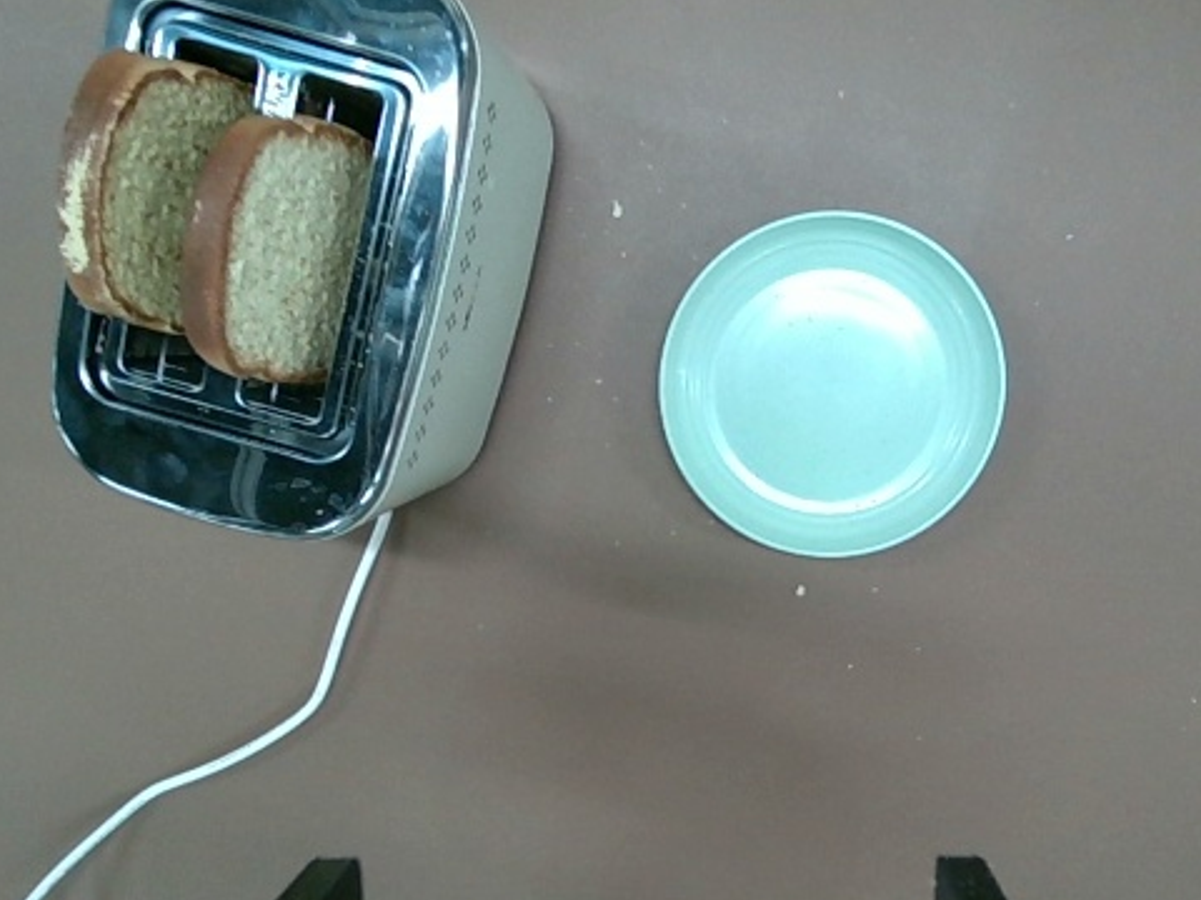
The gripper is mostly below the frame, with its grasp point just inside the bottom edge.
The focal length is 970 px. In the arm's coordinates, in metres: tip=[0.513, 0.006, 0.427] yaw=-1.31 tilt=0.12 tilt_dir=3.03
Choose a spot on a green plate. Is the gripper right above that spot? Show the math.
Green plate: pixel (831, 361)
Spot straight below the gripper: (727, 475)
Gap right in the image ~ 0.062 m
Gap up in the image ~ 0.065 m
Image right, in the arm's axes = (cos(yaw), sin(yaw)) = (cos(-1.31), sin(-1.31)) = (0.258, -0.966)
Image up, in the arm's axes = (-sin(yaw), cos(yaw)) = (0.966, 0.258)
Move = gap right * image right + gap up * image up = 0.062 * (0.258, -0.966) + 0.065 * (0.966, 0.258) = (0.079, -0.043) m
Goal = tip + move = (0.513, 0.006) + (0.079, -0.043) = (0.592, -0.037) m
Distance to move = sqrt(0.079**2 + (-0.043)**2) = 0.090 m
Lined up (within 0.02 m)? 0.090 >= 0.02, so no
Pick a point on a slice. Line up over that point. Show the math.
Slice: pixel (146, 123)
Spot straight below the gripper: (727, 475)
Gap right in the image ~ -0.210 m
Gap up in the image ~ 0.169 m
Image right, in the arm's axes = (cos(yaw), sin(yaw)) = (cos(-1.31), sin(-1.31)) = (0.258, -0.966)
Image up, in the arm's axes = (-sin(yaw), cos(yaw)) = (0.966, 0.258)
Move = gap right * image right + gap up * image up = -0.210 * (0.258, -0.966) + 0.169 * (0.966, 0.258) = (0.109, 0.246) m
Goal = tip + move = (0.513, 0.006) + (0.109, 0.246) = (0.622, 0.252) m
Distance to move = sqrt(0.109**2 + 0.246**2) = 0.269 m
Already lined up (within 0.02 m)? 0.269 >= 0.02, so no
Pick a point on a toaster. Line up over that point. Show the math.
Toaster: pixel (346, 36)
Spot straight below the gripper: (727, 475)
Gap right in the image ~ -0.142 m
Gap up in the image ~ 0.206 m
Image right, in the arm's axes = (cos(yaw), sin(yaw)) = (cos(-1.31), sin(-1.31)) = (0.258, -0.966)
Image up, in the arm's axes = (-sin(yaw), cos(yaw)) = (0.966, 0.258)
Move = gap right * image right + gap up * image up = -0.142 * (0.258, -0.966) + 0.206 * (0.966, 0.258) = (0.162, 0.190) m
Goal = tip + move = (0.513, 0.006) + (0.162, 0.190) = (0.675, 0.196) m
Distance to move = sqrt(0.162**2 + 0.190**2) = 0.250 m
Already lined up (within 0.02 m)? 0.250 >= 0.02, so no
